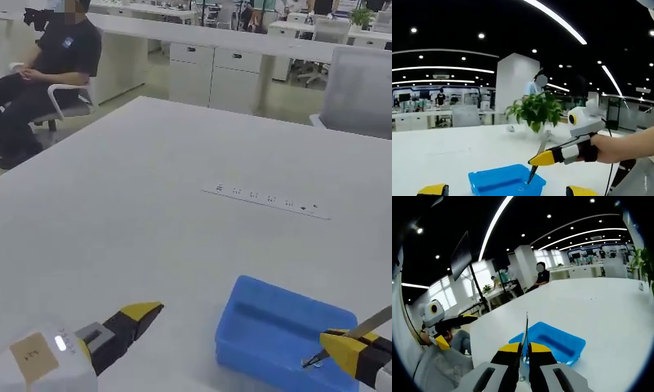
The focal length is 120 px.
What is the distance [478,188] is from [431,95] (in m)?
5.23

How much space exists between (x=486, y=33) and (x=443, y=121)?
10.616 ft

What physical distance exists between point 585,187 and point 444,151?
0.60 meters

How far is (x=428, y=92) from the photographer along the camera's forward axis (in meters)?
3.99

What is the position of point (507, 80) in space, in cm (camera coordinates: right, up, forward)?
(-44.0, 51.1, 345.8)

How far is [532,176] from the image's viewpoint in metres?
0.21

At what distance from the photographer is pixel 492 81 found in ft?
17.13

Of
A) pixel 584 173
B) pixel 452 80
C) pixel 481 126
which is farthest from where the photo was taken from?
pixel 452 80

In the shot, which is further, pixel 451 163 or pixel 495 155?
pixel 495 155

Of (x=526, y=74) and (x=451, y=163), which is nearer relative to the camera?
(x=451, y=163)

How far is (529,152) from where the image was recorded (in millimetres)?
566

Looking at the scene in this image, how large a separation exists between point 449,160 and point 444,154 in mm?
70

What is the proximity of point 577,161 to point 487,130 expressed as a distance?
85.4cm

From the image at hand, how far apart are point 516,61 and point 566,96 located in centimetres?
246.4

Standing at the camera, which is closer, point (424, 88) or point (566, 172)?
point (566, 172)

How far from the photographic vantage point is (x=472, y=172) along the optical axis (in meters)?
0.25

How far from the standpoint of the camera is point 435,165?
321mm

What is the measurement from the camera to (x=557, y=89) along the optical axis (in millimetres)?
4918

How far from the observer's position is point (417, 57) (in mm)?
2884

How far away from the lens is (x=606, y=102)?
459.9 centimetres

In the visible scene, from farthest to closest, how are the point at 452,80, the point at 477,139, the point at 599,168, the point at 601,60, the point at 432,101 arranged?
the point at 452,80 > the point at 432,101 > the point at 601,60 > the point at 477,139 > the point at 599,168

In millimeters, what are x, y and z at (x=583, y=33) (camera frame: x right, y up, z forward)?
(1277, 1433, 2138)

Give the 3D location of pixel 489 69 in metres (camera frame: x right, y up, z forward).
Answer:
(-1.348, 1.247, 4.931)
